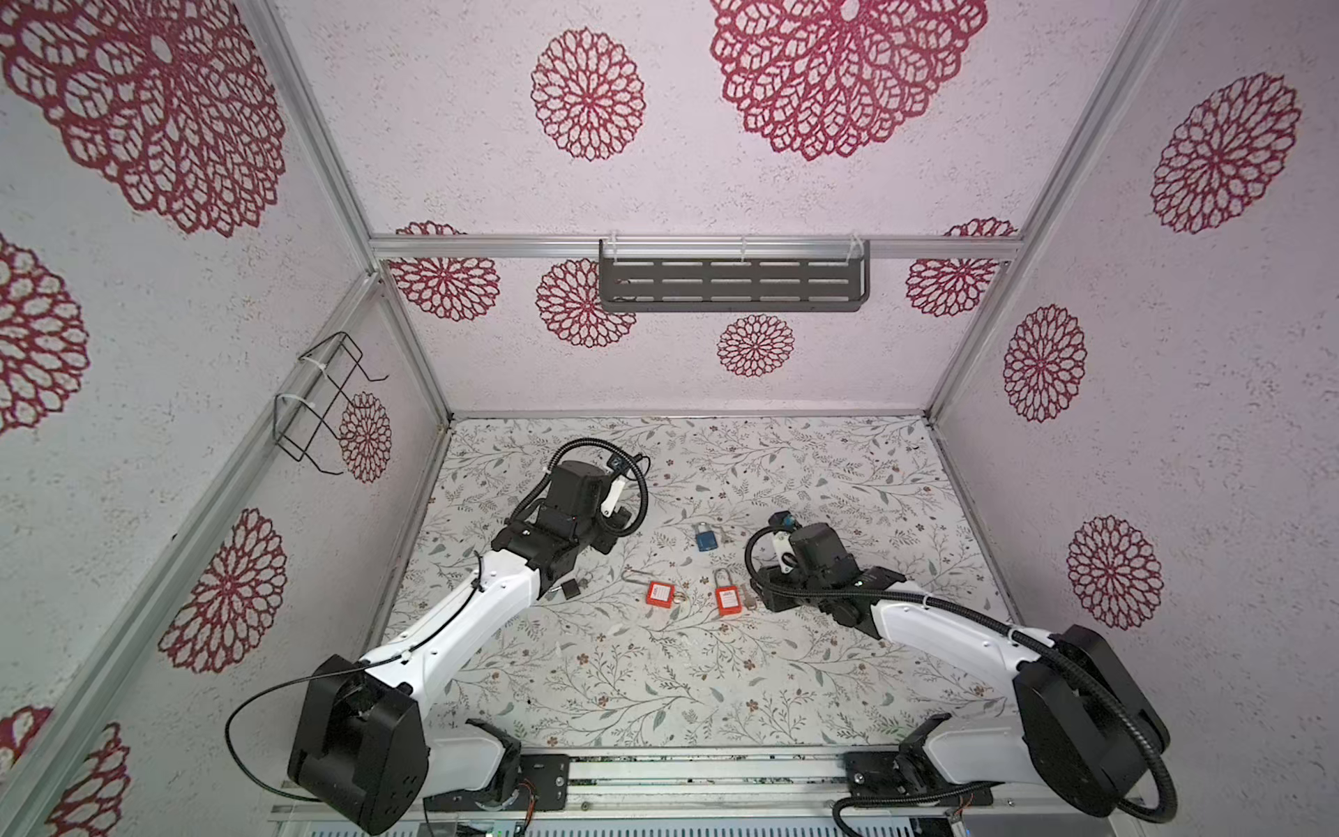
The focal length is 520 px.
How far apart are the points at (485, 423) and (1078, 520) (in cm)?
119.5
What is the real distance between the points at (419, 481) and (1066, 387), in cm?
128.6
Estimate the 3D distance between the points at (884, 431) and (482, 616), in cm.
101.2
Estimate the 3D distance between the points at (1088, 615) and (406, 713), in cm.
99.4
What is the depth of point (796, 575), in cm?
77.8
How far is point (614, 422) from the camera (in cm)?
122.9
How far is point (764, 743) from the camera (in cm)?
79.7
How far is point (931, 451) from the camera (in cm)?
117.4
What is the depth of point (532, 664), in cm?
86.9
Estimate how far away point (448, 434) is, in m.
1.233
